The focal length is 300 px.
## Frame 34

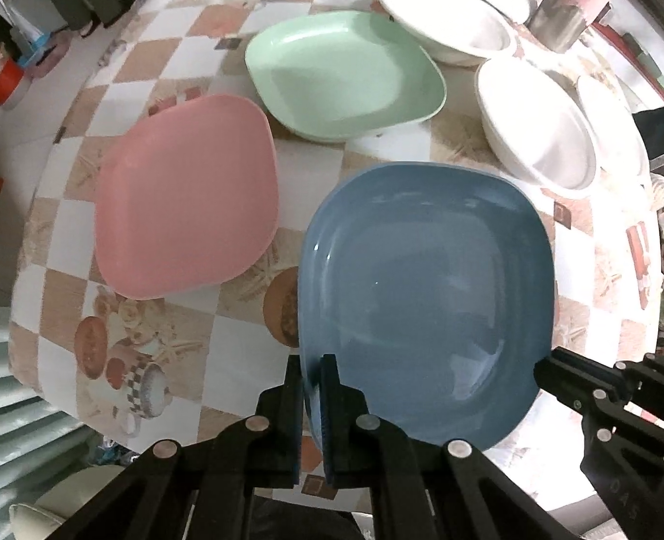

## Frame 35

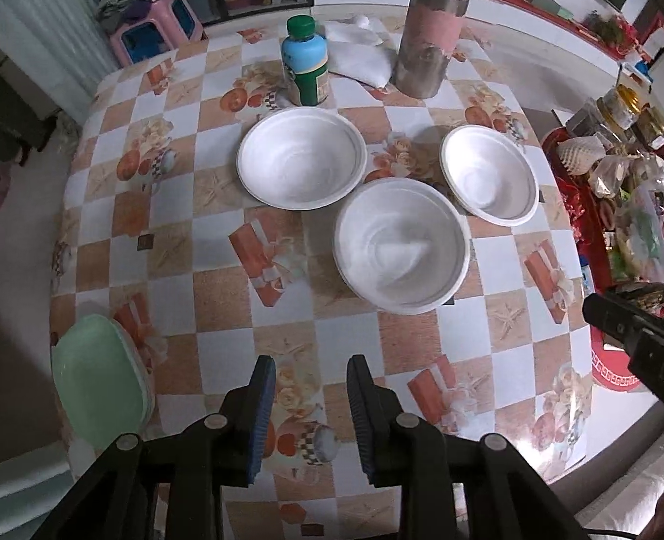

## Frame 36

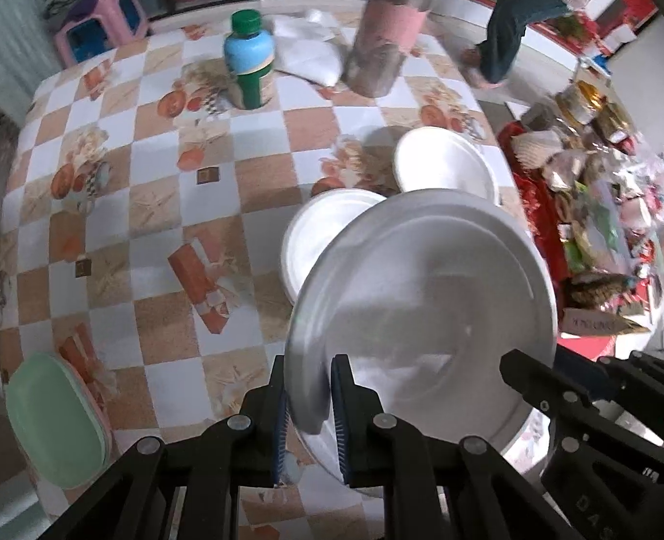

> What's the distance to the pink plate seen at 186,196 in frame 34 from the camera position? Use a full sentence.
From the lens, the pink plate seen at 186,196 in frame 34 is about 21.5 cm away.
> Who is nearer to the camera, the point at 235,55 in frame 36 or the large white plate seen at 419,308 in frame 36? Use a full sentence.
When the point at 235,55 in frame 36 and the large white plate seen at 419,308 in frame 36 are compared by distance to the camera, the closer is the large white plate seen at 419,308 in frame 36.
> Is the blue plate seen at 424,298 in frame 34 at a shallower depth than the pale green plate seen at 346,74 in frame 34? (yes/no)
yes
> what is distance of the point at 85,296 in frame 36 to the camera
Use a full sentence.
The distance from the camera to the point at 85,296 in frame 36 is 24.0 cm.
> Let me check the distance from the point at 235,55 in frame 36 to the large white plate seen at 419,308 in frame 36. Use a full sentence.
A string stretched from the point at 235,55 in frame 36 to the large white plate seen at 419,308 in frame 36 would measure 28.3 cm.
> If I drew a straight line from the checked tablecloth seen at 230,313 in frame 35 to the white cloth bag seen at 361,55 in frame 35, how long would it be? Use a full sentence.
The checked tablecloth seen at 230,313 in frame 35 and the white cloth bag seen at 361,55 in frame 35 are 37.9 cm apart.
